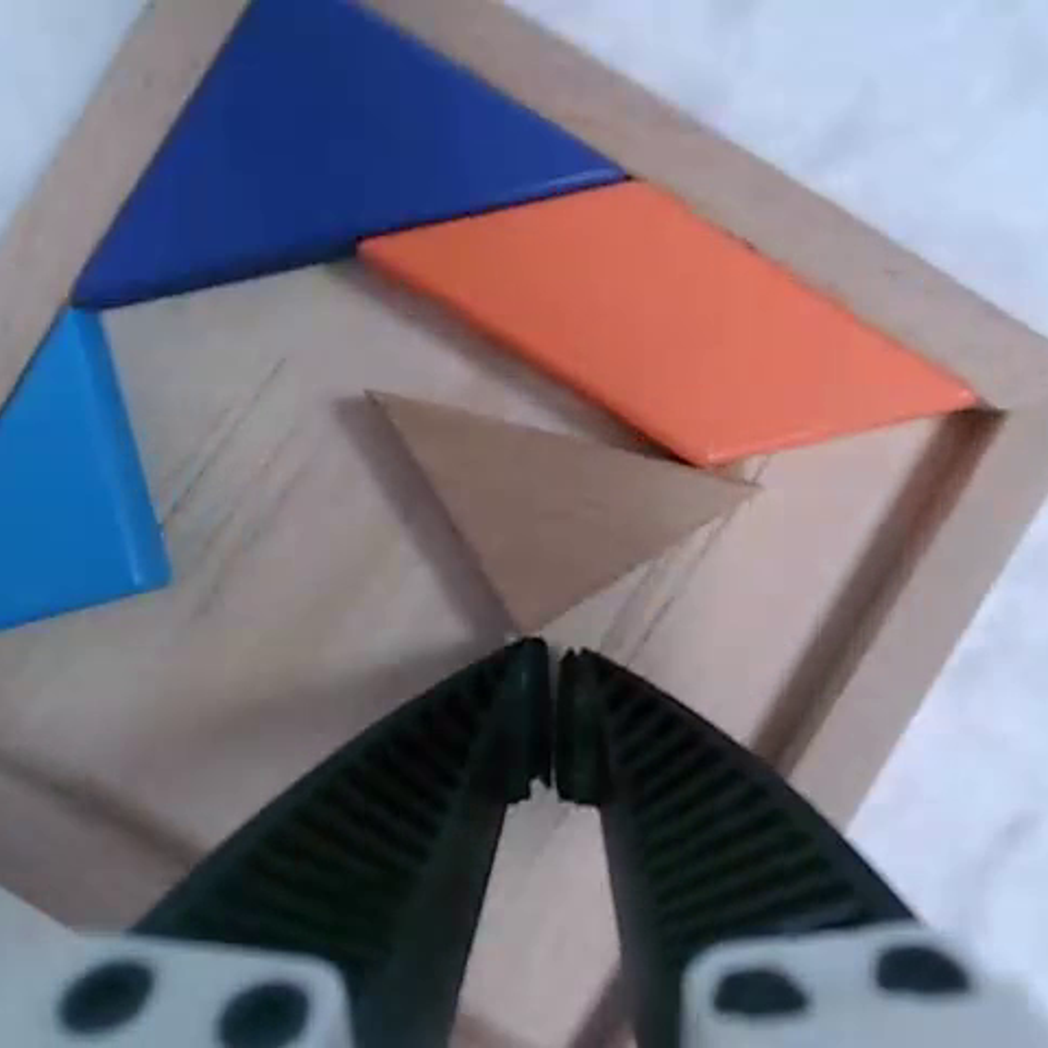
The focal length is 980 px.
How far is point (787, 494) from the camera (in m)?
0.121
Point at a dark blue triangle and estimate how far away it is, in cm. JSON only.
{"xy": [326, 151], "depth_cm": 11.3}
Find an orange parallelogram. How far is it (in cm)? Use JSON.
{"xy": [662, 315], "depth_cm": 11.4}
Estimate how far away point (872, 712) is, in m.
0.116
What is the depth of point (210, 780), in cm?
11.9
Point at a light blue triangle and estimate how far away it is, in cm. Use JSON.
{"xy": [40, 494], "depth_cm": 11.2}
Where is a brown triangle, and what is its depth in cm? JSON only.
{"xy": [531, 494], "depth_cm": 11.5}
